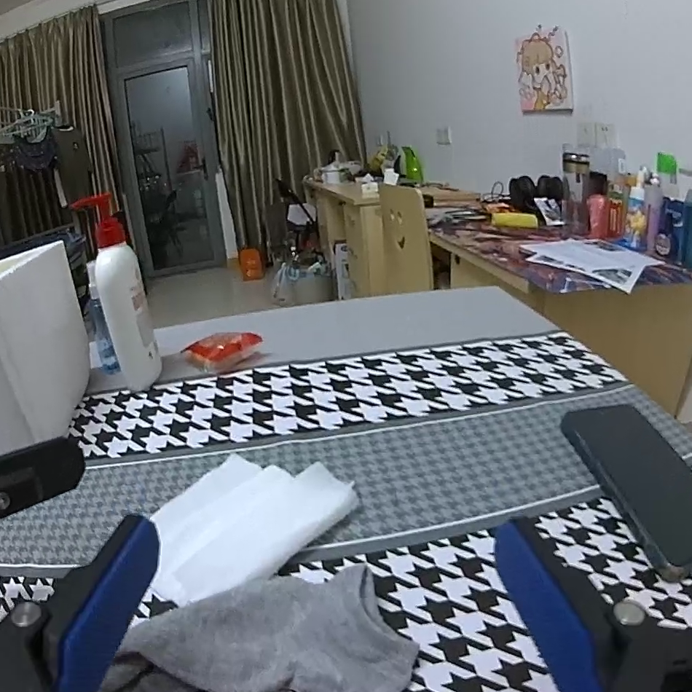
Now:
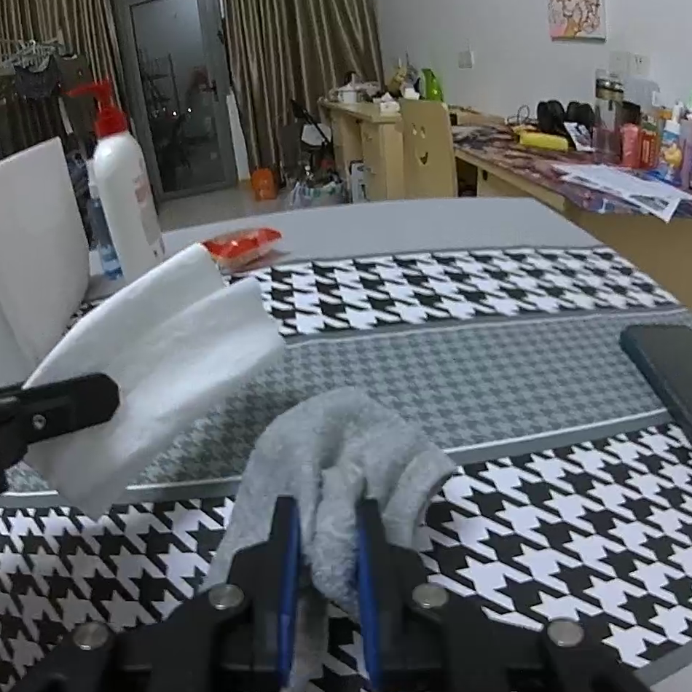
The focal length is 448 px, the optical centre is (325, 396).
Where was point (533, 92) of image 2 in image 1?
[506, 166]
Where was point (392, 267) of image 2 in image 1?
[360, 368]
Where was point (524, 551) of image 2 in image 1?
[455, 613]
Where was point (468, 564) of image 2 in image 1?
[407, 624]
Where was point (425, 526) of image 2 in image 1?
[372, 595]
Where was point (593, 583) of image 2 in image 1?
[515, 638]
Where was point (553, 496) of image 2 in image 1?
[484, 568]
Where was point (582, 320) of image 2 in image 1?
[527, 409]
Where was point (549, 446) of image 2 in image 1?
[484, 526]
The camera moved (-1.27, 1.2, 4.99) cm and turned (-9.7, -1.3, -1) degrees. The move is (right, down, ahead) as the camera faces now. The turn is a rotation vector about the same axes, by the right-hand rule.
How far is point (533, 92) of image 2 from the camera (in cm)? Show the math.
In image 1: (506, 166)
Lens distortion: too large to triangulate
Depth by eye ≈ 124.1 cm
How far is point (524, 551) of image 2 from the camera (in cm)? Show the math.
In image 1: (455, 613)
Lens distortion: too large to triangulate
Depth by eye ≈ 16.1 cm
